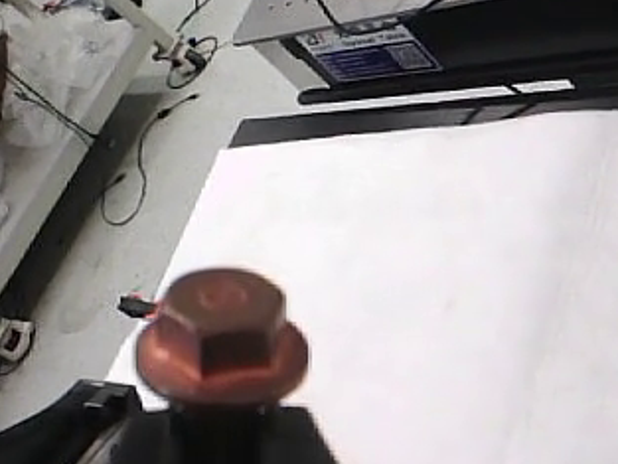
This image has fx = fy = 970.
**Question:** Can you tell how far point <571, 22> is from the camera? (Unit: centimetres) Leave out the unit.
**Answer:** 68.3

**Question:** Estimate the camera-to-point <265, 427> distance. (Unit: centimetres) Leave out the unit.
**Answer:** 10.8

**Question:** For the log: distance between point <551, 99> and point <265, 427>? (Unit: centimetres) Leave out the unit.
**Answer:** 59.7

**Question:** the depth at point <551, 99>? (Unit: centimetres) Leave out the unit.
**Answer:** 67.1

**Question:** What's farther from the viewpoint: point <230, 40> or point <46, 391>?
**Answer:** point <230, 40>

